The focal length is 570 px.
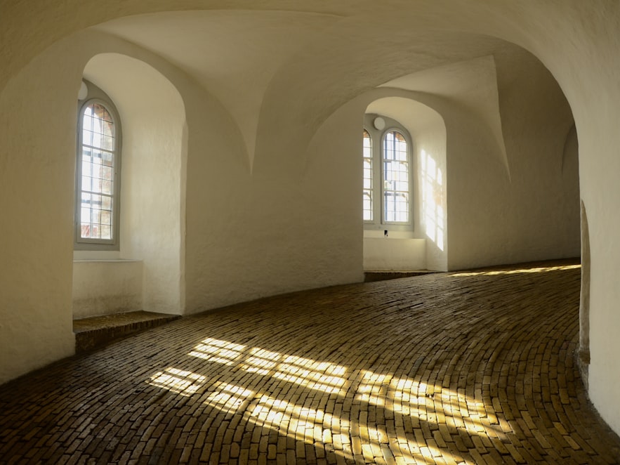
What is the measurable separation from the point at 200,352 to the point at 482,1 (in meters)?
4.45

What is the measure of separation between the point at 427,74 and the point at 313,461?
28.1 ft

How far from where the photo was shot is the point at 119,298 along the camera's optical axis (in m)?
8.16

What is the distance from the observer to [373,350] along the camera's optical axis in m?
6.02

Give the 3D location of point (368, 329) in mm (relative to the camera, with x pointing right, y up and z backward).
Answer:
(708, -1168, -6831)

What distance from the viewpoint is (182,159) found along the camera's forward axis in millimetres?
8240

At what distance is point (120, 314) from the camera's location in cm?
804

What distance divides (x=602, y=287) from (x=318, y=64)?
5352mm

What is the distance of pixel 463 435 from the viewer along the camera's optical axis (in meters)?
3.90

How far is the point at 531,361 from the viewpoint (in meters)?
5.25

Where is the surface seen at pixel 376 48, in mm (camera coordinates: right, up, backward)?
(910, 2516, -7764)

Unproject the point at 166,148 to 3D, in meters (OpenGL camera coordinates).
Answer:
(-2.14, 1.25, -8.40)

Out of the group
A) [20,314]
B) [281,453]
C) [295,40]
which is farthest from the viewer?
[295,40]

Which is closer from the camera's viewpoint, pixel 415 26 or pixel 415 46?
pixel 415 26

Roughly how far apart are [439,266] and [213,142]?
5834 mm

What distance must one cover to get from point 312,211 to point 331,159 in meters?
1.06

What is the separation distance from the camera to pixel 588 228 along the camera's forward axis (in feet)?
15.0

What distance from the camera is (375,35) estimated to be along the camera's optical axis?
7306 millimetres

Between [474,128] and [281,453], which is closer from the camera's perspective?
[281,453]

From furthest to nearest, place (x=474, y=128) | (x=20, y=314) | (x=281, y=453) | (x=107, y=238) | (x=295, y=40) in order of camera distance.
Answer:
(x=474, y=128), (x=107, y=238), (x=295, y=40), (x=20, y=314), (x=281, y=453)

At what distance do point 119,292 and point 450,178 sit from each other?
716 centimetres

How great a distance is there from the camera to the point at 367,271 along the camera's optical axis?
37.4ft

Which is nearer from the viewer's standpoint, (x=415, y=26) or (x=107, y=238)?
(x=415, y=26)
